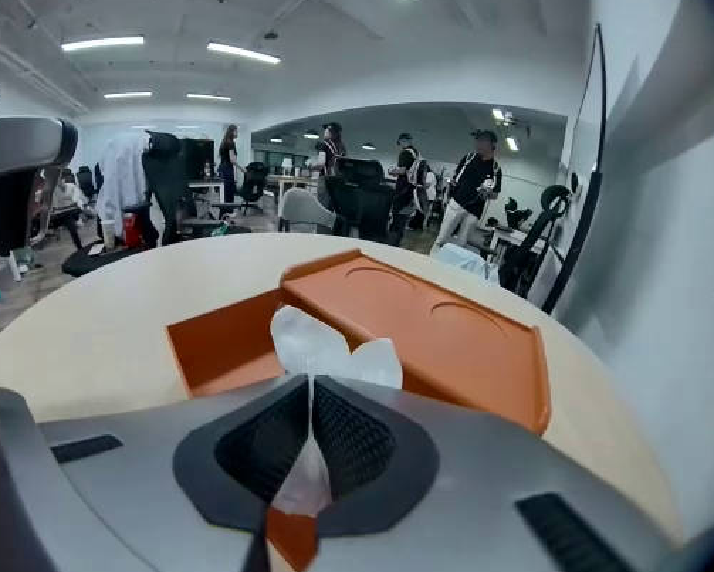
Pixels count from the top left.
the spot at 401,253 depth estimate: 61.7 cm
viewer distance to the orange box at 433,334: 19.0 cm
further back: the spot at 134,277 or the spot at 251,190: the spot at 251,190
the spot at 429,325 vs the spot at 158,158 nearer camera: the spot at 429,325
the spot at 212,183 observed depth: 187.3 cm
